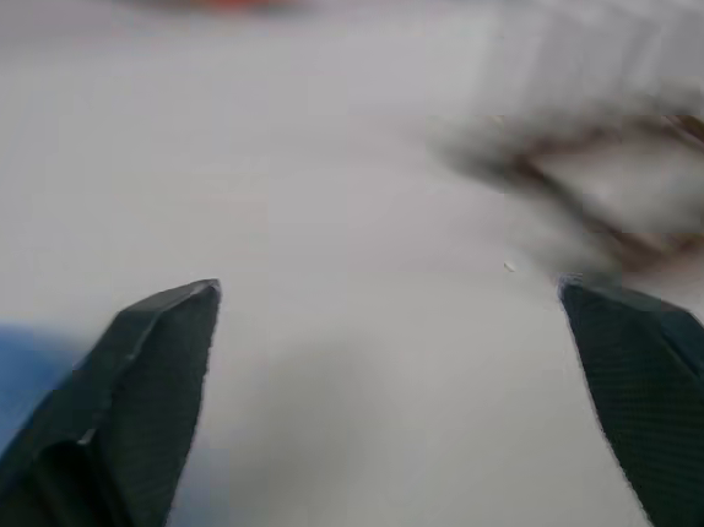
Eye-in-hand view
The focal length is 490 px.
Prompt: Need to know the nearer one: the spot at pixel (610, 405) or the spot at pixel (597, 144).
Response: the spot at pixel (610, 405)

Prompt: distance the spot at pixel (102, 338) and the spot at pixel (610, 405)
[centimeters]
Response: approximately 8.3cm

Prompt: Between the spot at pixel (700, 351) and the spot at pixel (594, 297), how much farther out is the latter, in centimeters?
Response: approximately 2.3cm

Prompt: Find the real distance, not the image one, between the spot at pixel (597, 144) and the spot at pixel (173, 450). [centimeters]
Response: approximately 32.4cm

Prompt: Quick one: depth of the spot at pixel (102, 338), in centimeters?
Response: approximately 6.9cm

Prompt: Estimate depth: the spot at pixel (173, 450). [centimeters]
Response: approximately 7.6cm

Prompt: From where this photo was taken, how far away is the spot at pixel (633, 422), in centimeters?
Response: approximately 7.7cm

